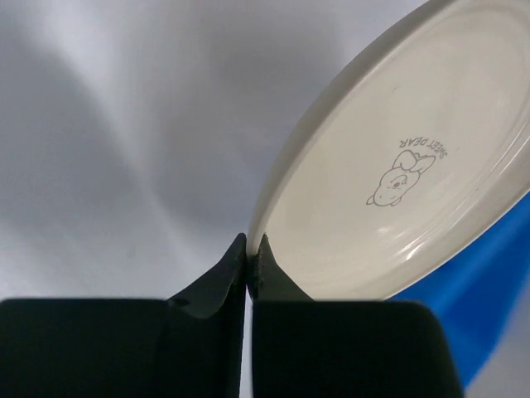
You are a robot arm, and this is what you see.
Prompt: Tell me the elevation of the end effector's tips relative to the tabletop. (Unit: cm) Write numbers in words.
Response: eleven centimetres

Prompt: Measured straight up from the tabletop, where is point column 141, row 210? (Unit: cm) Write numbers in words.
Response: zero centimetres

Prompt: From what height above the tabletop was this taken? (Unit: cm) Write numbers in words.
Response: twenty-one centimetres

